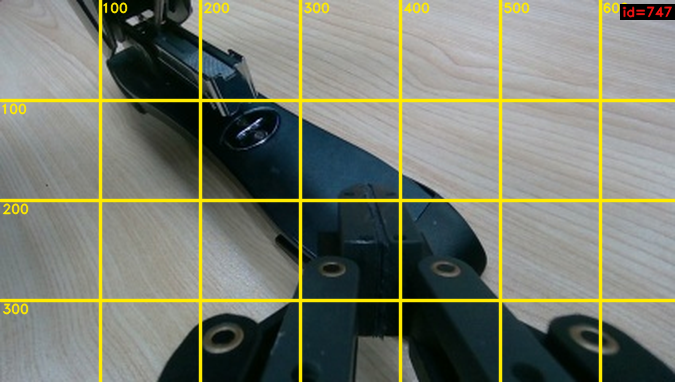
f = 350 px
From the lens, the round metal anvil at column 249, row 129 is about one hundred fifty-four millimetres away.
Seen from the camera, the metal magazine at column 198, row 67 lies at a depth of one hundred forty millimetres.
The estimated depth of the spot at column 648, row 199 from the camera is one hundred twenty-six millimetres.
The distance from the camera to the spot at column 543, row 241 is one hundred twenty-two millimetres.
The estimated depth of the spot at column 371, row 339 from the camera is ninety-five millimetres.
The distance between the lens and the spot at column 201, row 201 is one hundred fifty-six millimetres.
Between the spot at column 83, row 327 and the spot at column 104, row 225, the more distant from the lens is the spot at column 104, row 225.
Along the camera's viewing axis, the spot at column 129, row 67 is one hundred ninety-five millimetres out.
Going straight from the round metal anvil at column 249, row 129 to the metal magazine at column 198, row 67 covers thirty-two millimetres.
